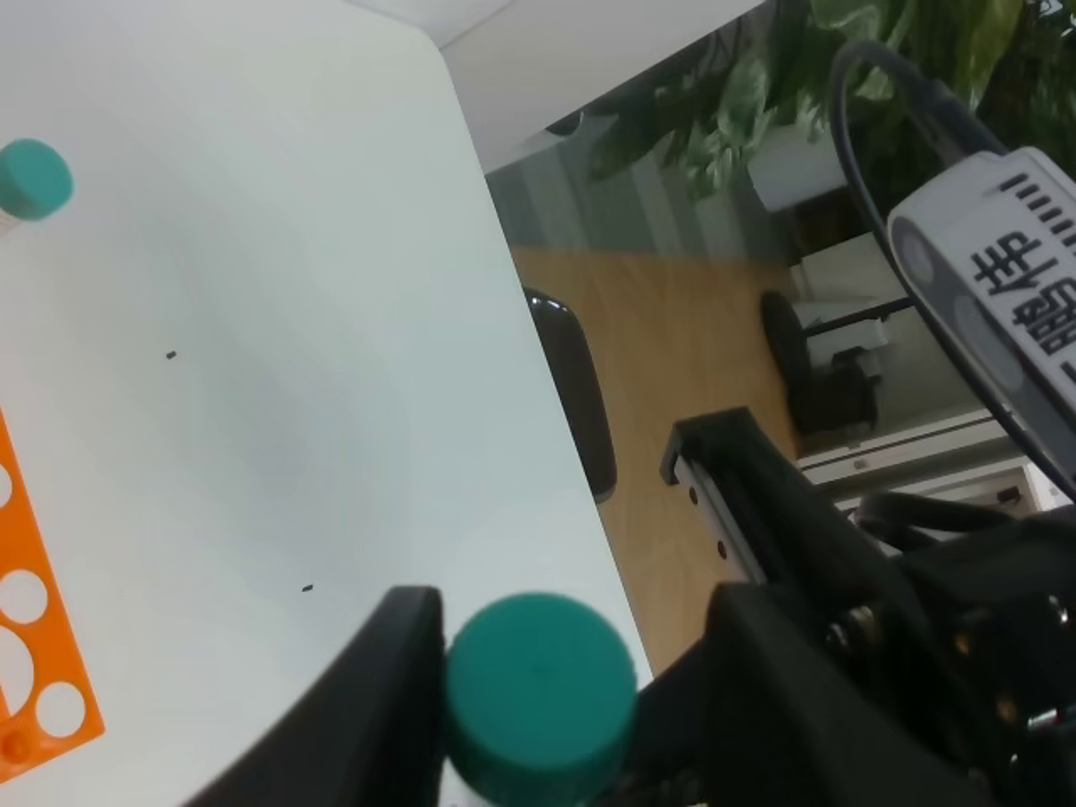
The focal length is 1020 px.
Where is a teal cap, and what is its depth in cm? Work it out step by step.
Pixel: (538, 698)
Opposite edges: (446, 699), (636, 699)
Apparent span = 636 - 446 = 190 px
Physical span ≈ 1.9 cm
Depth = focal length * physical span / apparent span = 1020 * 1.9 / 190 = 10.2 cm
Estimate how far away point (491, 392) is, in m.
0.546
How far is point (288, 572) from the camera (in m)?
0.391
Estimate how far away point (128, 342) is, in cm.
36.1
